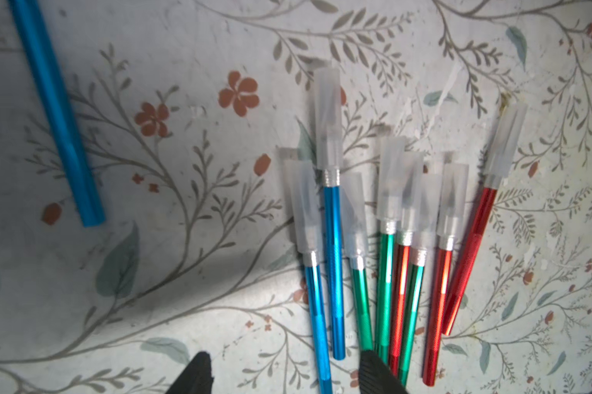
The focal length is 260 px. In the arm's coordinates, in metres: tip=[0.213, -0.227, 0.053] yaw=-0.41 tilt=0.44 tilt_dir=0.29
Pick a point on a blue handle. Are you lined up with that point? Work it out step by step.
Blue handle: at (310, 270)
Spot straight below the gripper: (256, 307)
Error right in the picture ≈ 0.027 m
Error up in the picture ≈ 0.018 m
Picture right, in the arm's axes = (cos(yaw), sin(yaw)) = (cos(-0.41), sin(-0.41)) = (0.917, -0.399)
Picture up, in the arm's axes = (-sin(yaw), cos(yaw)) = (0.399, 0.917)
Move = error right × picture right + error up × picture up = 0.027 × (0.917, -0.399) + 0.018 × (0.399, 0.917) = (0.032, 0.006) m
Target = tip + move = (0.213, -0.227) + (0.032, 0.006) = (0.245, -0.221) m
Distance to move = √(0.032² + 0.006²) = 0.033 m
Lined up (within 0.02 m)? 0.033 ≥ 0.02, so no
